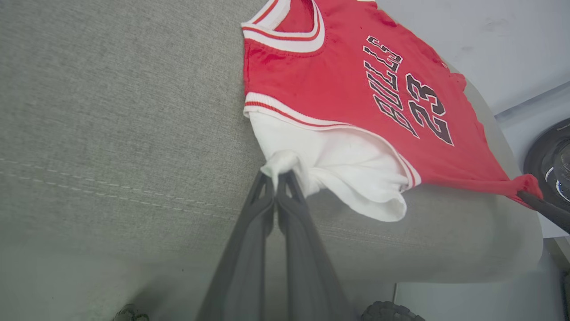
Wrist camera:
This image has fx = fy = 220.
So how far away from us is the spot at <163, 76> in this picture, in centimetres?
15.6
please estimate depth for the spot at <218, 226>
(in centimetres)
16.9
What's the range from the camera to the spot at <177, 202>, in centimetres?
15.5
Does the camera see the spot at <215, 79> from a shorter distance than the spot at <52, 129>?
no
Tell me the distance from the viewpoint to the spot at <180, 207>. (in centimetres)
15.6
